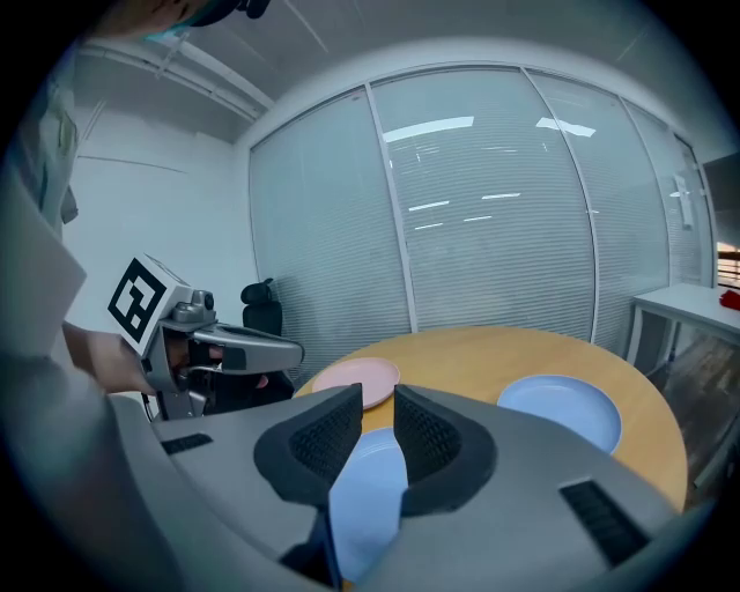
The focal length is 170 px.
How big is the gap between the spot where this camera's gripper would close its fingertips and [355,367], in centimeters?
51.4

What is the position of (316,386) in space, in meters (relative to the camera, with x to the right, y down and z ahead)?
(-0.160, 0.271, 0.467)

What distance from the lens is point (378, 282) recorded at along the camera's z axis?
0.985 meters

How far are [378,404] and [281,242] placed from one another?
47.61 inches

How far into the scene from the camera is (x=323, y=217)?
3.395 feet

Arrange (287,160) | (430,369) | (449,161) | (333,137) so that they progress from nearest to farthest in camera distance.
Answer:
(430,369), (449,161), (333,137), (287,160)

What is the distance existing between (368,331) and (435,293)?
453 millimetres

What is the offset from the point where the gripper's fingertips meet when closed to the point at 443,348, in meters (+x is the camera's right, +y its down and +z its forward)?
(0.294, 0.161, 0.540)

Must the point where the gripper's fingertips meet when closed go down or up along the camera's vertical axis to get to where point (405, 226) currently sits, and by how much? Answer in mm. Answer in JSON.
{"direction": "up", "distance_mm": 421}

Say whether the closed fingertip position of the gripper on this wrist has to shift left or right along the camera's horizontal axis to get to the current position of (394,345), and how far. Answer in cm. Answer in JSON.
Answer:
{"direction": "right", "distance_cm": 11.6}

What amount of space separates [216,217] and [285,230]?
0.628 metres

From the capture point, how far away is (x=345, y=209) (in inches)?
38.72

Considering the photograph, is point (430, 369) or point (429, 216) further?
point (429, 216)

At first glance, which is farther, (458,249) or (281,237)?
(281,237)

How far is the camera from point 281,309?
3.419 feet

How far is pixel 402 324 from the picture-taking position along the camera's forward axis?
97.6cm

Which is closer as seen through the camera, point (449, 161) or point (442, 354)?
point (442, 354)

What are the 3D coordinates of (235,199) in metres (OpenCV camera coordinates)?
(-1.174, -0.825, 1.177)

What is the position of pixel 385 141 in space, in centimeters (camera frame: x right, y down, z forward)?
(8.8, -91.3, 84.4)

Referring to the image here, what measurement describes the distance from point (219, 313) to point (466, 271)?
5.457 ft

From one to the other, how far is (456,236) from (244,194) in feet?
5.551

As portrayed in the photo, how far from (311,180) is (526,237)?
52.59 inches

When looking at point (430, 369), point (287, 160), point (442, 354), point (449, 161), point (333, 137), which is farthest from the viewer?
point (287, 160)

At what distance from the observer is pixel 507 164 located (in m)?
0.670

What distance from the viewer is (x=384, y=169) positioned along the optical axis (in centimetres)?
87.7

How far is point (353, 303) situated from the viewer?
1.052 m

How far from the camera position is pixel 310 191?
1038 millimetres
